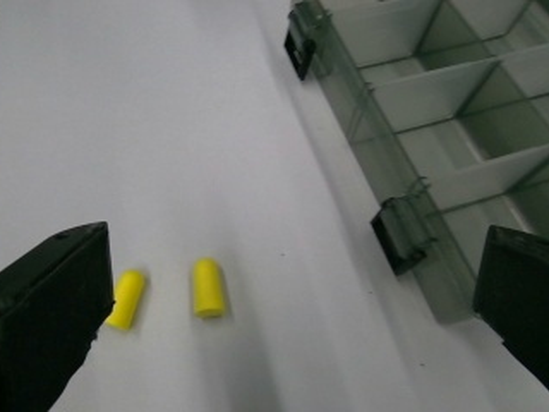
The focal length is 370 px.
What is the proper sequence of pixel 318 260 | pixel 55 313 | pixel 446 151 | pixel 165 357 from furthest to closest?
1. pixel 446 151
2. pixel 318 260
3. pixel 165 357
4. pixel 55 313

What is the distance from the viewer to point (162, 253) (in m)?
0.169

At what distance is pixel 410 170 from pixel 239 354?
0.100 metres

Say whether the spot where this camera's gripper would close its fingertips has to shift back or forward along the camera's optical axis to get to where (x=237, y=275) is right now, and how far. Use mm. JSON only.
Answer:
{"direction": "forward", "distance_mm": 53}

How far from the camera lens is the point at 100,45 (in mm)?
224

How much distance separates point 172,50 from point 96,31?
5.3cm

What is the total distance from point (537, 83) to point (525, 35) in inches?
2.03

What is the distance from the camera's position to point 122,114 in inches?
7.95

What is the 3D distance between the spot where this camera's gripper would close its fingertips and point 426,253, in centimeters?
6.4

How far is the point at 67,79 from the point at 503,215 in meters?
0.245

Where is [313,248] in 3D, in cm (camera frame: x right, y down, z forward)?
(1.8, 1.9, 17.3)

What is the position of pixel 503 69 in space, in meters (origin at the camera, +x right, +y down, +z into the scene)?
(0.103, -0.061, 0.172)

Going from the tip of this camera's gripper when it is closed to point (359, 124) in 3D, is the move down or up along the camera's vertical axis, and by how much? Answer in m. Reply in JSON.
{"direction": "up", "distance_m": 0.045}

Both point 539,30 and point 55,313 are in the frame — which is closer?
point 55,313

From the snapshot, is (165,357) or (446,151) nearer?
(165,357)

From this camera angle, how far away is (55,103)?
0.203 m

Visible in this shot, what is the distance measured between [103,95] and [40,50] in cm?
5.8

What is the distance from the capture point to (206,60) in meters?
0.221

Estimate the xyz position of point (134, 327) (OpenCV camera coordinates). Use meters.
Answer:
(-0.059, 0.051, 0.154)

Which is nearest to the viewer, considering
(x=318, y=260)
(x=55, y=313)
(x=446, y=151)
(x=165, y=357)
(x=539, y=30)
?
(x=55, y=313)

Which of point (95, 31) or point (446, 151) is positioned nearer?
point (446, 151)

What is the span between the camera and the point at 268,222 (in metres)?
0.178

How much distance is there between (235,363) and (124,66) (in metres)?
0.178

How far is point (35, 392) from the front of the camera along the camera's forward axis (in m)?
0.061

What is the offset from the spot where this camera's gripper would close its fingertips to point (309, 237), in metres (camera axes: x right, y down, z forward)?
(0.013, 0.008, 0.063)

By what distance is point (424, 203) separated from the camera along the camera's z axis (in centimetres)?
14.0

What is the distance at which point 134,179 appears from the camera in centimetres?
18.5
